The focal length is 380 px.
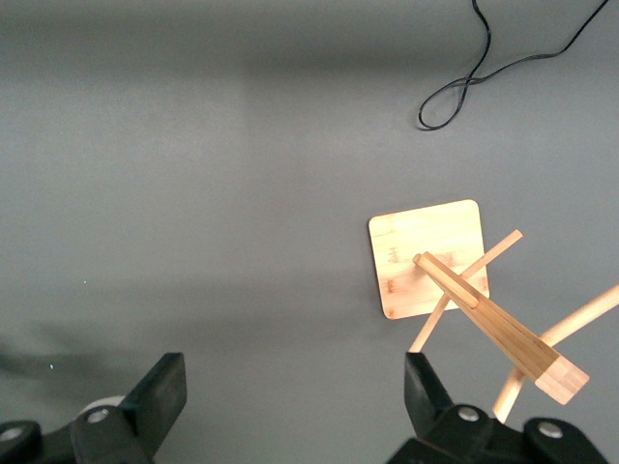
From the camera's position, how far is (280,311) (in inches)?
23.02

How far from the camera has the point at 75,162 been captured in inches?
22.14

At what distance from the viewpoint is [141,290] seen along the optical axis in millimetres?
588

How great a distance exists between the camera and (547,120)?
0.529 m

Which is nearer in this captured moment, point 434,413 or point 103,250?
point 434,413

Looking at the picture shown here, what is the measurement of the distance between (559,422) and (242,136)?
1.696 feet

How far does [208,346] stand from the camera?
23.55 inches

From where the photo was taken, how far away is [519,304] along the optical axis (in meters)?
0.570

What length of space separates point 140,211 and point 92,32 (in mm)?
264

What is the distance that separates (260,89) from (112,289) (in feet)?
1.268

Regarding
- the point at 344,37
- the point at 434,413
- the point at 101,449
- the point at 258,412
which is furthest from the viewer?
the point at 258,412

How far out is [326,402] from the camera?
0.605 meters

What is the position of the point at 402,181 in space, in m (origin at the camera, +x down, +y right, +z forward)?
(-0.077, 0.133, 0.549)

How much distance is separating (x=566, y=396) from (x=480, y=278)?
335mm

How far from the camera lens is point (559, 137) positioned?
532 millimetres

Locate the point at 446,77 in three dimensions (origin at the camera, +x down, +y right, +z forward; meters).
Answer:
(-0.220, 0.189, 0.526)

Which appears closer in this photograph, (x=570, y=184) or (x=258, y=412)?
(x=570, y=184)

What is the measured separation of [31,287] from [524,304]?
0.777m

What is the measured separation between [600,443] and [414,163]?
54.4 centimetres

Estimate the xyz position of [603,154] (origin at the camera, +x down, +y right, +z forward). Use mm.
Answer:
(-114, 418, 533)

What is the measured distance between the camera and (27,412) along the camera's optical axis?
627 millimetres

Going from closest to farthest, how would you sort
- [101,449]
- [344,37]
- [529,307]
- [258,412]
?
1. [101,449]
2. [344,37]
3. [529,307]
4. [258,412]
